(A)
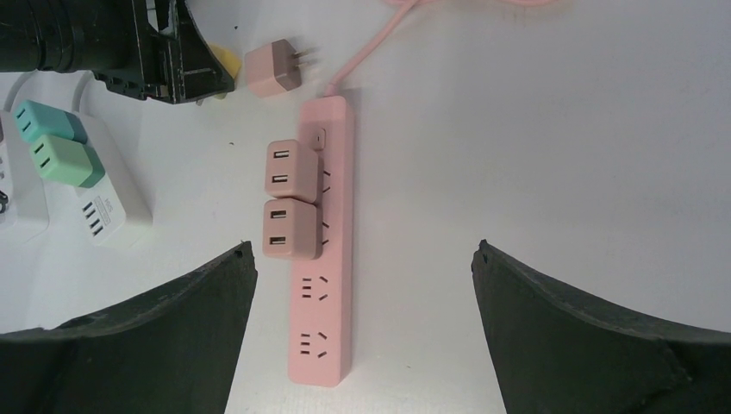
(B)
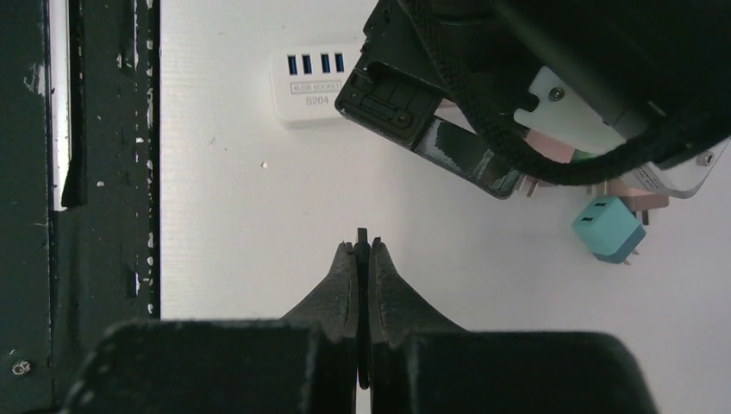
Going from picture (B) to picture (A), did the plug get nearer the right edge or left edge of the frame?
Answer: left edge
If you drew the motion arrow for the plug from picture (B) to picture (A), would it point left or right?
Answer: left
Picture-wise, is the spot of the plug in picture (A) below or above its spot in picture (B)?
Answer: above
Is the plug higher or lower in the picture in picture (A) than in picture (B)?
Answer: higher
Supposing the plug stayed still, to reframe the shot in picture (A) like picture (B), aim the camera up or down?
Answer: up
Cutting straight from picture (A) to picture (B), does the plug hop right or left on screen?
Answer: right
